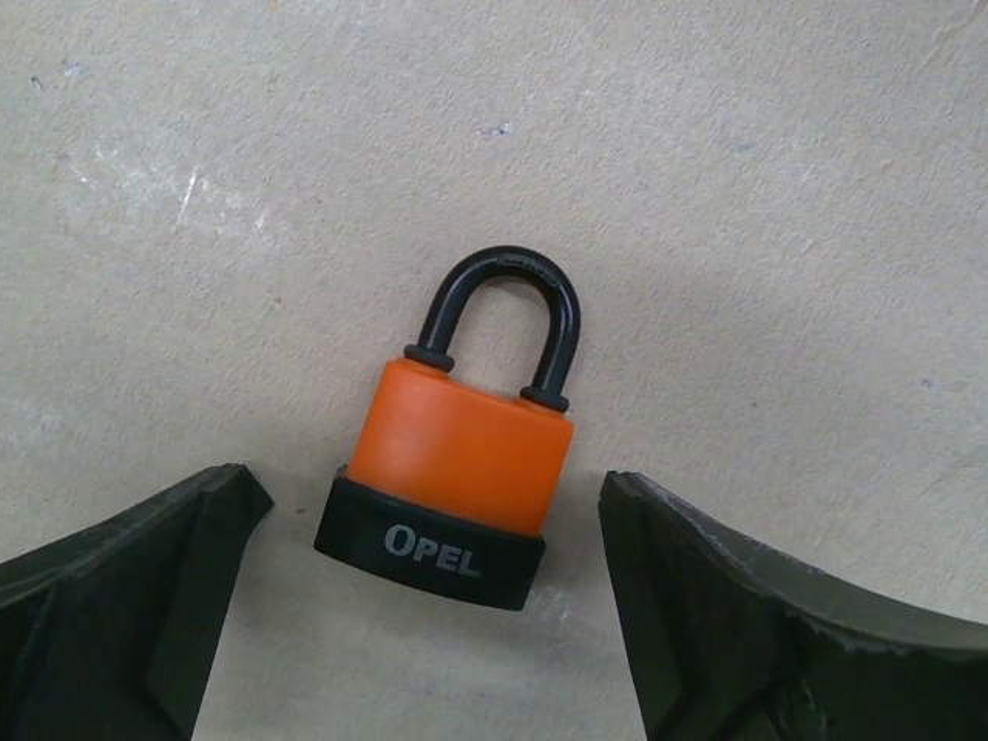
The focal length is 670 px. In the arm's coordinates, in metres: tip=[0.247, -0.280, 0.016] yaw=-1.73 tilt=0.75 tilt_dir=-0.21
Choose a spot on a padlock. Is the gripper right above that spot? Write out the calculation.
Padlock: pixel (450, 463)
Where the gripper would land: (422, 485)
Error right in the picture ~ 0.005 m
Error up in the picture ~ 0.009 m
Picture right, in the arm's axes = (cos(yaw), sin(yaw)) = (cos(-1.73), sin(-1.73)) = (-0.159, -0.987)
Picture up, in the arm's axes = (-sin(yaw), cos(yaw)) = (0.987, -0.159)
Move = error right * picture right + error up * picture up = 0.005 * (-0.159, -0.987) + 0.009 * (0.987, -0.159) = (0.008, -0.006) m
Target = tip + move = (0.247, -0.280) + (0.008, -0.006) = (0.255, -0.286) m
Length of the move = sqrt(0.008**2 + (-0.006)**2) = 0.010 m
Lined up (within 0.02 m)? 0.010 < 0.02, so yes
